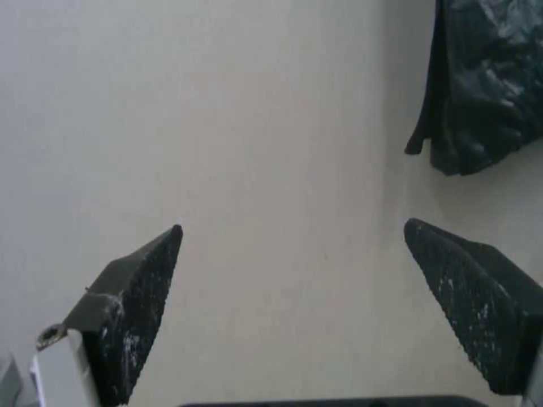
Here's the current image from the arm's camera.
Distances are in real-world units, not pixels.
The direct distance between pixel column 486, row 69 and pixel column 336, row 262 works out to 0.243 m.
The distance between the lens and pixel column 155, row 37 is 0.350 m.
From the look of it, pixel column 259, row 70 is 0.356 m from the camera.
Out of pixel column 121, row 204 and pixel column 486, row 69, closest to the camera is pixel column 486, row 69.
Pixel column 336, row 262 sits 0.406 m from the camera.
